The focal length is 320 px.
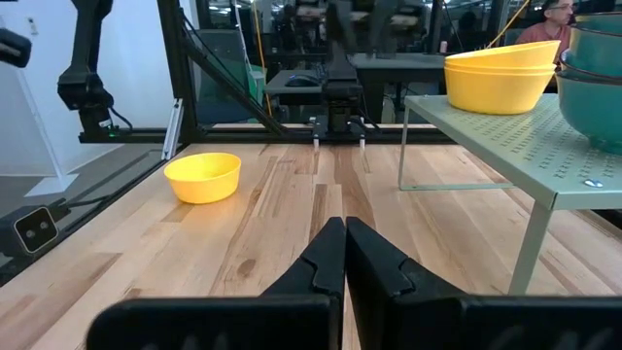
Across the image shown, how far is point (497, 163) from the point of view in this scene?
238 millimetres

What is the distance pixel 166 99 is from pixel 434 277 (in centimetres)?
365.3

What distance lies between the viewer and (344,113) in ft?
2.448

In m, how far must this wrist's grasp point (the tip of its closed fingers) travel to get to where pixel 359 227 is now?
0.016

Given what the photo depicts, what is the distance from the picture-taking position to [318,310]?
0.035 m

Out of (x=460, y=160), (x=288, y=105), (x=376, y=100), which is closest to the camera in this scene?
(x=460, y=160)

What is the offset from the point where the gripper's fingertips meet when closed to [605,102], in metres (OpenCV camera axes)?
(0.183, -0.068, 0.100)

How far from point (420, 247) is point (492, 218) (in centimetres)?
13.9

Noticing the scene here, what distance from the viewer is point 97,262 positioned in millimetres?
360

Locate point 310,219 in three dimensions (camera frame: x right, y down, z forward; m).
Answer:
(-0.008, 0.061, 0.445)

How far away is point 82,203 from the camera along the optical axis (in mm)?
455

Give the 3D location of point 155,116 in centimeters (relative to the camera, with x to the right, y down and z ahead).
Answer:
(-163.6, -60.5, 317.6)

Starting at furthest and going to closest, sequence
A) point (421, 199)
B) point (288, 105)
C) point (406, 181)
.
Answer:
1. point (288, 105)
2. point (406, 181)
3. point (421, 199)

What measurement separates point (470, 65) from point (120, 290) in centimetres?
44.0

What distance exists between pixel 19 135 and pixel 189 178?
2652 millimetres

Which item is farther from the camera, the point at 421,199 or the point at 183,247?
the point at 421,199

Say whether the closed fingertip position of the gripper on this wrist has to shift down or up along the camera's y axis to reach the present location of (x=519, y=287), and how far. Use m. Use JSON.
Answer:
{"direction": "down", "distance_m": 0.058}

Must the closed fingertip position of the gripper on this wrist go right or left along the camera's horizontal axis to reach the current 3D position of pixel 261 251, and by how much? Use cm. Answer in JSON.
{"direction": "left", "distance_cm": 7.6}

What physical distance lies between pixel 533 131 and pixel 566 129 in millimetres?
36

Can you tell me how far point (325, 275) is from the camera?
65mm

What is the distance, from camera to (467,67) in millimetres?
344

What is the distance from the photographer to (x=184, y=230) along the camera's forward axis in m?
0.419

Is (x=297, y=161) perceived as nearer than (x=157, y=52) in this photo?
Yes

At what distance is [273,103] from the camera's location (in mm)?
1228

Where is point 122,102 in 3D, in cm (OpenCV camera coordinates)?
(-177.2, -67.1, 286.2)

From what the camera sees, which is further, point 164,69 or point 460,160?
point 164,69

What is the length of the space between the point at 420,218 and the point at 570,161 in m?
0.235
